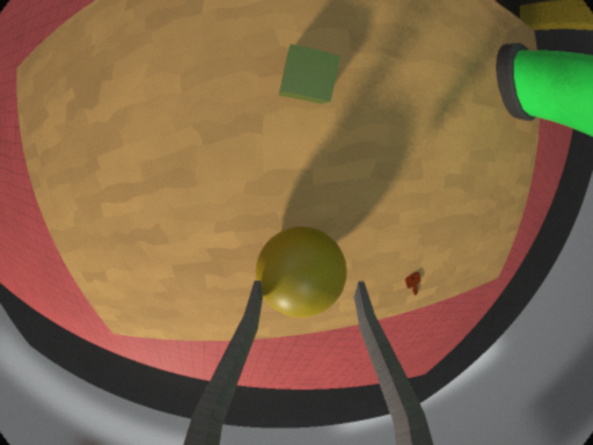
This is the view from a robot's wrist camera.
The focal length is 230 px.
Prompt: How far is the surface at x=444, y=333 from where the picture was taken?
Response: 0.316 m

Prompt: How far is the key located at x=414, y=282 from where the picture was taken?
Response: 0.228 m

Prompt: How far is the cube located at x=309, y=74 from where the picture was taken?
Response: 0.107 m

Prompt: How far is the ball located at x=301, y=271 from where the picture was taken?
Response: 0.130 m

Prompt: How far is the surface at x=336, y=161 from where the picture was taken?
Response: 0.162 m

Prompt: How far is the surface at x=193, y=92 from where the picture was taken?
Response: 0.127 m

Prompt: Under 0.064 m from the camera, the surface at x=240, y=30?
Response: no

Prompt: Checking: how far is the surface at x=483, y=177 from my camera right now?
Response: 0.180 m

